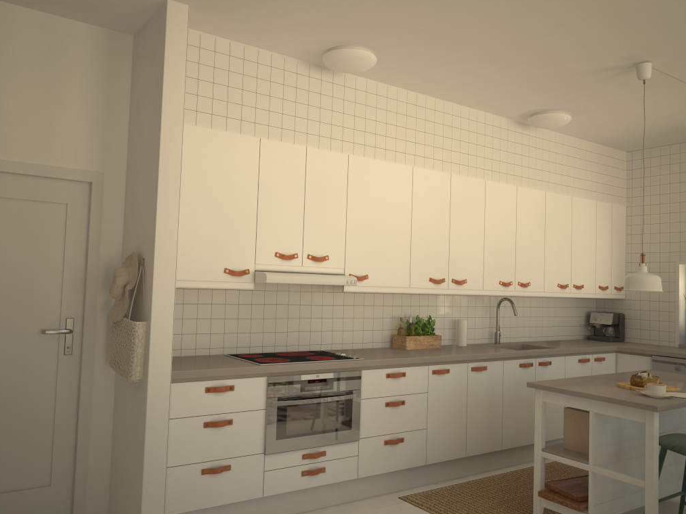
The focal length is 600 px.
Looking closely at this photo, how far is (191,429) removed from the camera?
128 inches

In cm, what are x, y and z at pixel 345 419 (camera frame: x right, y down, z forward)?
(1, 104, 383)

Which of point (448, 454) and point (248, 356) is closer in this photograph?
point (248, 356)

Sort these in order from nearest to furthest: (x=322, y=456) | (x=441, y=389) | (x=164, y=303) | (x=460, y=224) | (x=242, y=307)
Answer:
1. (x=164, y=303)
2. (x=322, y=456)
3. (x=242, y=307)
4. (x=441, y=389)
5. (x=460, y=224)

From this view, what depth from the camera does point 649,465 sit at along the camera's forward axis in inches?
121

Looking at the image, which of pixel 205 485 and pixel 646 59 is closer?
pixel 205 485

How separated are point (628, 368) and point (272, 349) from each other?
3429 millimetres

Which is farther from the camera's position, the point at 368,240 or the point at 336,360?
the point at 368,240

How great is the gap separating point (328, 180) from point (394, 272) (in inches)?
33.8

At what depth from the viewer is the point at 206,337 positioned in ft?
12.8

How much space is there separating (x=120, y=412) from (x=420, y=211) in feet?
8.19

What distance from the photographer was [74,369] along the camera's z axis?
3469 mm

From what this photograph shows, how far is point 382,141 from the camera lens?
436 centimetres

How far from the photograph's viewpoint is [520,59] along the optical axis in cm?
384

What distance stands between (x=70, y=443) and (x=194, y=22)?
2523mm

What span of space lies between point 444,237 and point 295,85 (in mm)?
1658

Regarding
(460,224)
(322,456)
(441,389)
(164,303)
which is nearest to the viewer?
(164,303)

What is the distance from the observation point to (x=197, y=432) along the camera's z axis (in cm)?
328

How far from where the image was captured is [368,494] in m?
4.01

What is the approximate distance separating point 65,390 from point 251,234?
140 cm

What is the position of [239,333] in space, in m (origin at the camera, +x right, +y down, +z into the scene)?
(-0.70, 0.52, 4.04)

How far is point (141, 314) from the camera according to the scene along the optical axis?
10.6 feet

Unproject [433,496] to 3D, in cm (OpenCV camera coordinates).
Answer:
(61, 162, 406)
